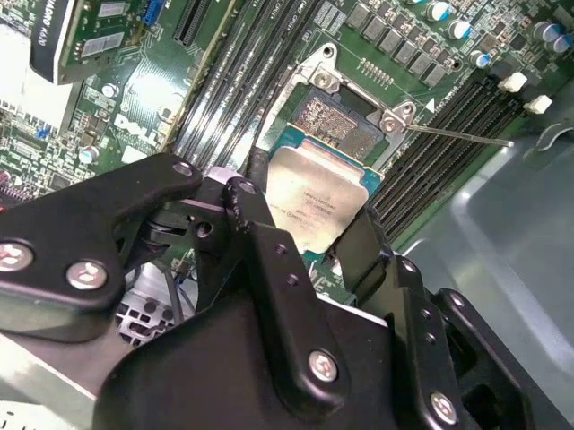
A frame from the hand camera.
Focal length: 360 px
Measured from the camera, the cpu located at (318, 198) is 14.3 cm away.
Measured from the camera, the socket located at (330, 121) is 20.5 cm away.
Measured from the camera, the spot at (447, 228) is 22.5 cm away.
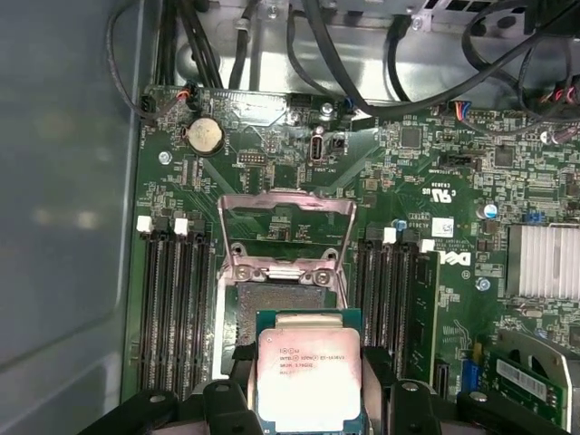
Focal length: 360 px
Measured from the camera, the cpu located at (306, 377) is 14.5 cm away.
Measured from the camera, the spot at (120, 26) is 18.4 cm away.
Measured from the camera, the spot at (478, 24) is 23.4 cm away.
